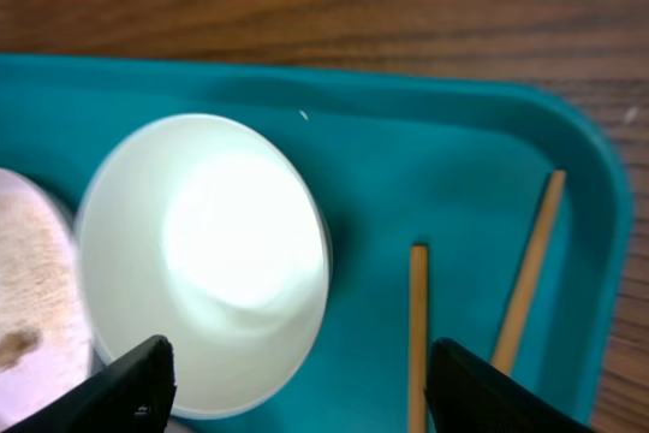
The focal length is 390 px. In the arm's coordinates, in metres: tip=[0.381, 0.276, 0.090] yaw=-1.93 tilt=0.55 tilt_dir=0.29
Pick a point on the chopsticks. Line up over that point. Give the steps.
Chopsticks: at (417, 337)
Where the gripper would land: (368, 291)
Offset right in the picture ~ 0.022 m
Offset up in the picture ~ -0.018 m
Picture right, in the arm's axes = (cos(yaw), sin(yaw)) = (cos(-1.93), sin(-1.93)) = (-0.352, -0.936)
Picture up, in the arm's axes = (-sin(yaw), cos(yaw)) = (0.936, -0.352)
Move = offset right * picture right + offset up * picture up = 0.022 * (-0.352, -0.936) + (-0.018) * (0.936, -0.352) = (-0.025, -0.014) m
New position = tip + move = (0.381, 0.276) + (-0.025, -0.014) = (0.356, 0.262) m
Distance to move = sqrt((-0.025)**2 + (-0.014)**2) = 0.029 m
Lined up before moving (within 0.02 m)? 0.029 >= 0.02, so no
